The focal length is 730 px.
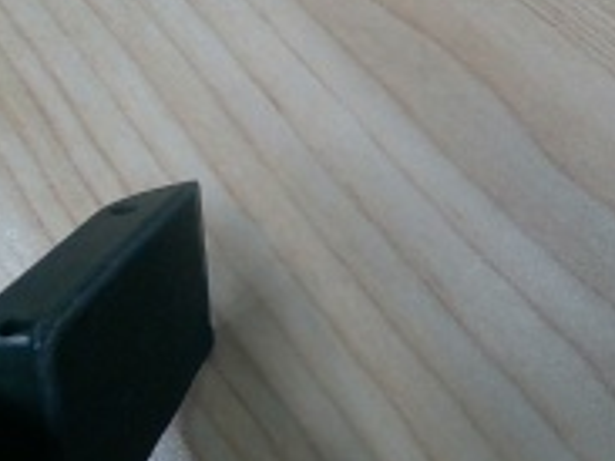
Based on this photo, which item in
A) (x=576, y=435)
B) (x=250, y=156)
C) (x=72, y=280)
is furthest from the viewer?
(x=250, y=156)

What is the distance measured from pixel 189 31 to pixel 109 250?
67mm

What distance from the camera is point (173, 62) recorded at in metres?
0.13

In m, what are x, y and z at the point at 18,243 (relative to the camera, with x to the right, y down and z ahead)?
(-0.043, 0.002, 0.118)

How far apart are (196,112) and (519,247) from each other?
57 millimetres

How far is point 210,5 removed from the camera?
0.437 ft

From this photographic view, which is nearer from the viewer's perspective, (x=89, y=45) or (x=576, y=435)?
(x=576, y=435)

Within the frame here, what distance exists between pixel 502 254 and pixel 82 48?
0.264 feet

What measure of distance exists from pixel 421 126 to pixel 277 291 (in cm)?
3.5

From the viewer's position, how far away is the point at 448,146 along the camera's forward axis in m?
0.11

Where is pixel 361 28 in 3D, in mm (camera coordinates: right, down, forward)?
(10, -35, 126)

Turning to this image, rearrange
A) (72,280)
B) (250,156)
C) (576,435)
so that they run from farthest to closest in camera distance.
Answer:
(250,156)
(576,435)
(72,280)

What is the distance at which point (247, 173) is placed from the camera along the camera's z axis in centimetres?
11.7

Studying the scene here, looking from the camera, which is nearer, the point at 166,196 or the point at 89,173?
the point at 166,196

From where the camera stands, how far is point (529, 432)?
0.10m

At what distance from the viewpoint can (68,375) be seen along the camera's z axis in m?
0.07

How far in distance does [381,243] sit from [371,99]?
0.03 m

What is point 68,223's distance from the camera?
0.388ft

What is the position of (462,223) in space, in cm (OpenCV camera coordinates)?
(2.3, -0.1, 10.8)

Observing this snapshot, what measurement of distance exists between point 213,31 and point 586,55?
0.07 meters

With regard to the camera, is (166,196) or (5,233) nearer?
(166,196)

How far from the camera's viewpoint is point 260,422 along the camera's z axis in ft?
0.33

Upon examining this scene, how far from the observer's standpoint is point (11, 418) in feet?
0.21
